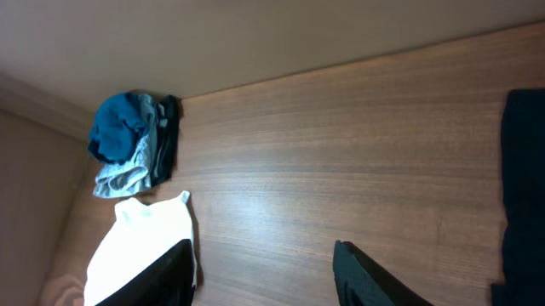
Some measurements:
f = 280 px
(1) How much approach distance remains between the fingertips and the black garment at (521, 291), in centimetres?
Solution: 15.7 cm
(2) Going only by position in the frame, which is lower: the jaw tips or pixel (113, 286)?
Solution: pixel (113, 286)
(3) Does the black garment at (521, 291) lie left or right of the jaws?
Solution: right
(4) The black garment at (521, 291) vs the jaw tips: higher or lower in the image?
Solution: lower
